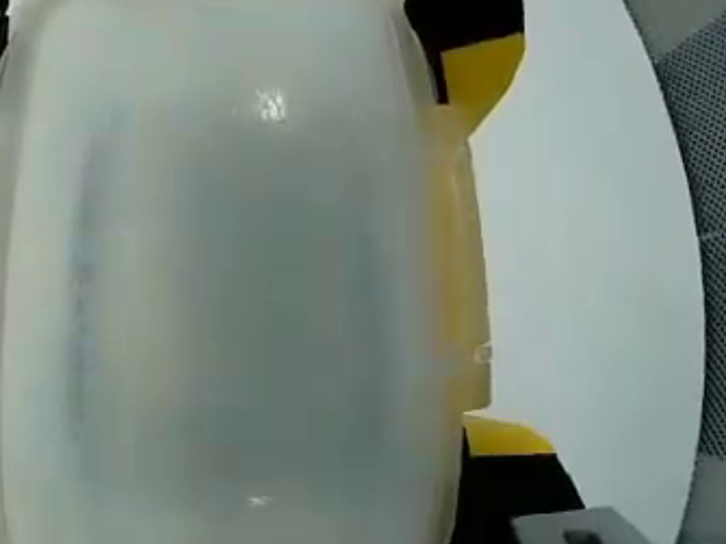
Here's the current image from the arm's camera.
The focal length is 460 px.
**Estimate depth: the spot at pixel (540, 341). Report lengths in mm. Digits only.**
169

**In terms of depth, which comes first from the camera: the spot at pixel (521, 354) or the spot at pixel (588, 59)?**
spot at pixel (521, 354)

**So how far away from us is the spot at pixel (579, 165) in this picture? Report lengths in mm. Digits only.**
184

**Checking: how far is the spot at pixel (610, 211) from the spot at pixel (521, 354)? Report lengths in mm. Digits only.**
76

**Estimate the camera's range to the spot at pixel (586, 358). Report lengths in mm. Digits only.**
172

